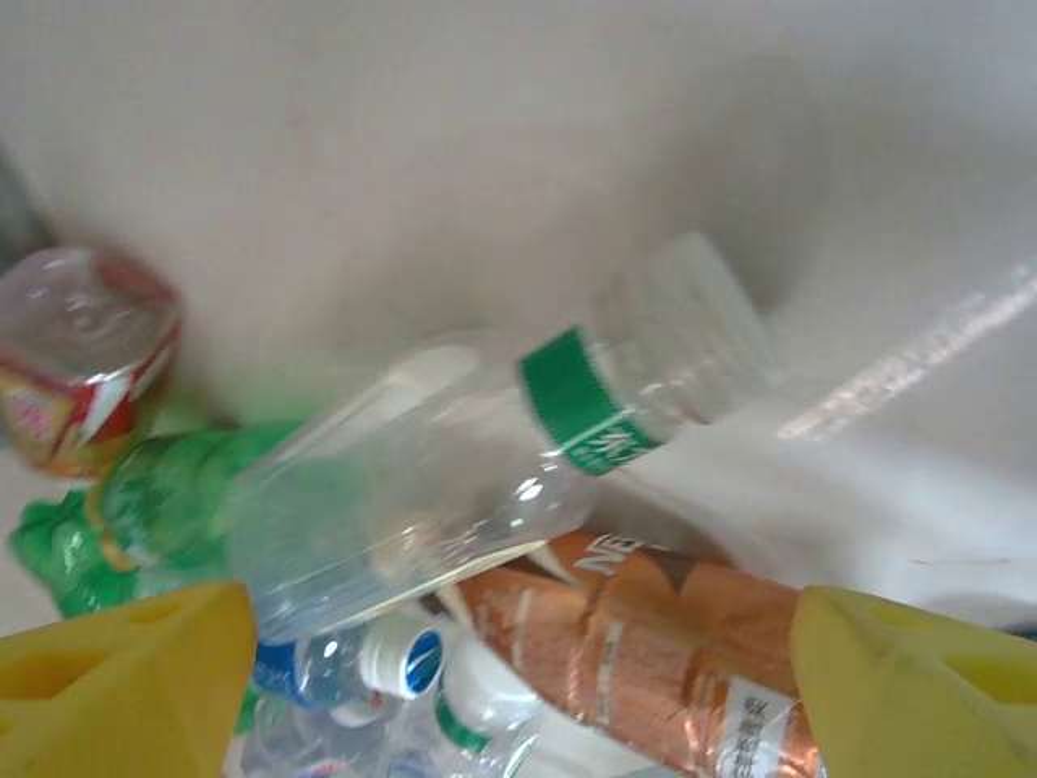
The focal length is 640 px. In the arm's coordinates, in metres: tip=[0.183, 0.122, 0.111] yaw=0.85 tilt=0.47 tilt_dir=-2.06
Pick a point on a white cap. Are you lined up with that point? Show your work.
White cap: at (401, 649)
Going straight down, the gripper lands at: (638, 424)
Error right in the image ≈ -0.084 m
Error up in the image ≈ -0.143 m
Image right, in the arm's axes = (cos(yaw), sin(yaw)) = (cos(0.85), sin(0.85)) = (0.660, 0.751)
Image up, in the arm's axes = (-sin(yaw), cos(yaw)) = (-0.751, 0.660)
Move = error right × image right + error up × image up = -0.084 × (0.660, 0.751) + (-0.143) × (-0.751, 0.660) = (0.052, -0.157) m
New position = tip + move = (0.183, 0.122) + (0.052, -0.157) = (0.235, -0.035) m
Distance to move = √(0.052² + (-0.157)²) = 0.165 m
Lined up (within 0.02 m)? 0.165 ≥ 0.02, so no
